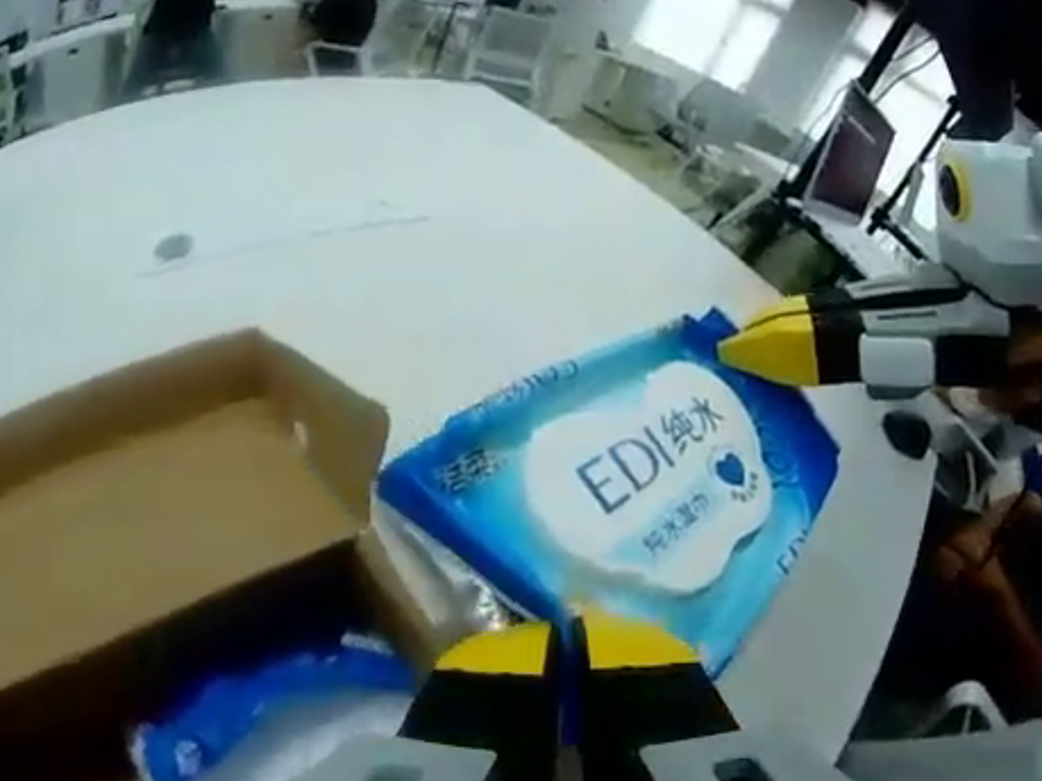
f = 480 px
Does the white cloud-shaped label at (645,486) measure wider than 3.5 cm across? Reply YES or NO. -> YES.
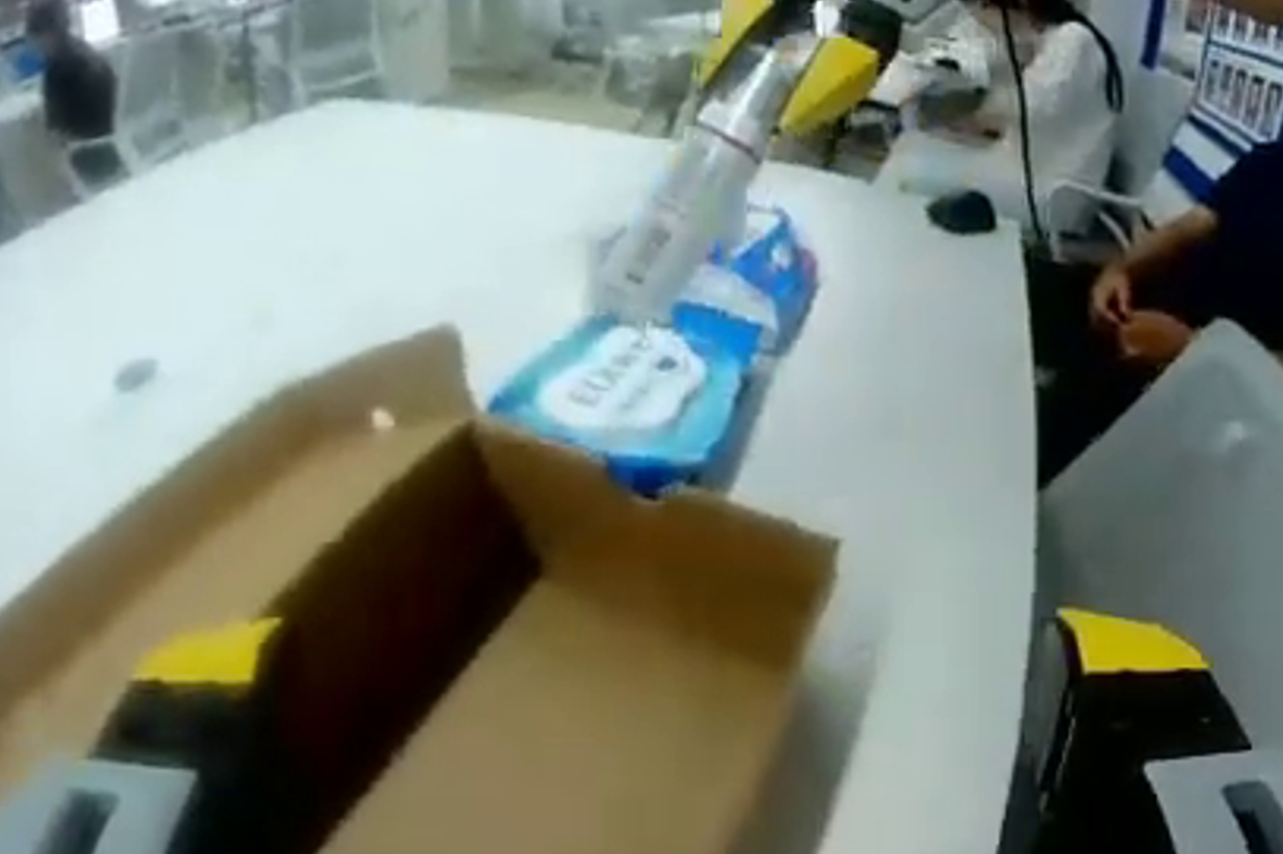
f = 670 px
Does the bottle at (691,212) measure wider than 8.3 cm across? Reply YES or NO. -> NO.
